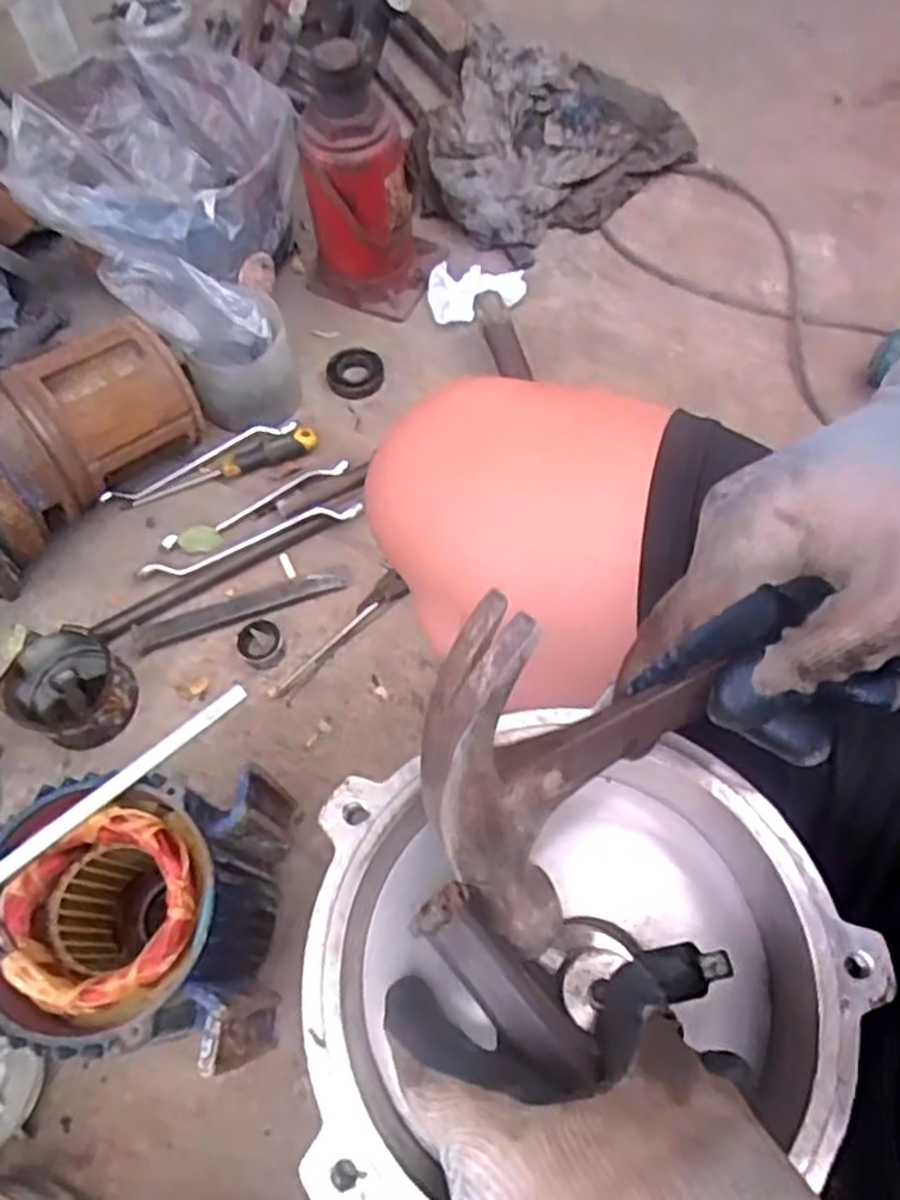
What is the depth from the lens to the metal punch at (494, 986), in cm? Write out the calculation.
Opposite edges: (434, 896), (592, 1090)
True span across the line of sight ~ 8.3 cm
Span in pixels = sqrt((592 - 434)**2 + (1090 - 896)**2) = 250 px
Focal length ~ 810 px
Depth = focal length * true span / span in pixels = 810 * 8.3 / 250 = 26.9 cm
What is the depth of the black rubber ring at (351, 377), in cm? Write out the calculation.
Opposite edges: (325, 373), (384, 373)
True span across the line of sight ~ 7.5 cm
Span in pixels = 384 - 325 = 59 px
Depth = focal length * true span / span in pixels = 810 * 7.5 / 59 = 103.0 cm
